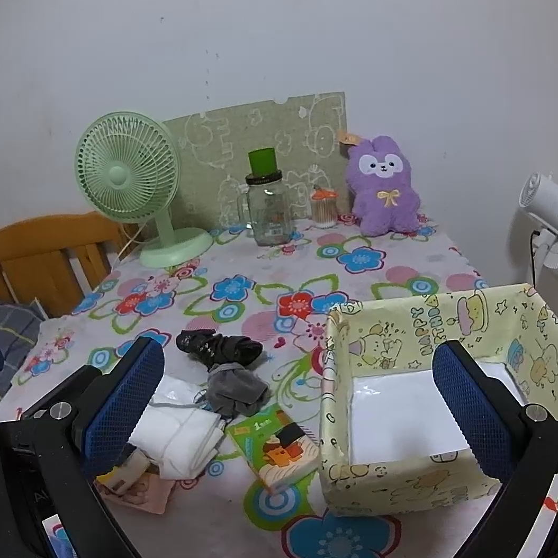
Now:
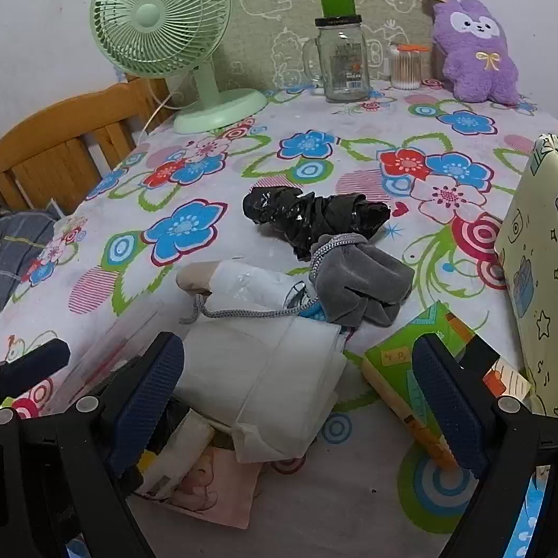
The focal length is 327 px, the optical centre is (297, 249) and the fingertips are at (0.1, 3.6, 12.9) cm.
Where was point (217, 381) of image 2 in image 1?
[153, 436]
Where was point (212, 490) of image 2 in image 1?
[146, 494]
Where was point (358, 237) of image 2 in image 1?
[236, 365]
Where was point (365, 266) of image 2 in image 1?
[232, 382]
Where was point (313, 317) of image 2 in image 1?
[207, 409]
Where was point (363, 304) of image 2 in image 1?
[230, 403]
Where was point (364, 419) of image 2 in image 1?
[231, 465]
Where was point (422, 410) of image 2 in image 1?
[252, 460]
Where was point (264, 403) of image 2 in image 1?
[174, 448]
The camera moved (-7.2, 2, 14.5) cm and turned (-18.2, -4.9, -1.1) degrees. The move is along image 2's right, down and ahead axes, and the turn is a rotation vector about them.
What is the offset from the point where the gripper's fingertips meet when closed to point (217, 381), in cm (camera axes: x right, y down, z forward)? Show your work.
In image 1: (153, 436)
Lens distortion: too large to triangulate
Depth ≈ 14.6 cm
Right of the camera ≈ -3.9 cm
Down from the camera ≈ 6.4 cm
From the fingertips = (right, down, depth) - fingertips = (-3.9, 6.4, 14.6) - (0.1, 3.6, 12.9) = (-4.0, 2.8, 1.7) cm
Between the fingers? no
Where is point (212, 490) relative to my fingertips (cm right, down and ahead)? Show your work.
In image 1: (146, 494)
Lens distortion: too large to triangulate
Depth ≈ 11.8 cm
Right of the camera ≈ -4.0 cm
Down from the camera ≈ 11.3 cm
From the fingertips = (right, down, depth) - fingertips = (-4.0, 11.3, 11.8) - (0.1, 3.6, 12.9) = (-4.1, 7.7, -1.1) cm
Between the fingers? no
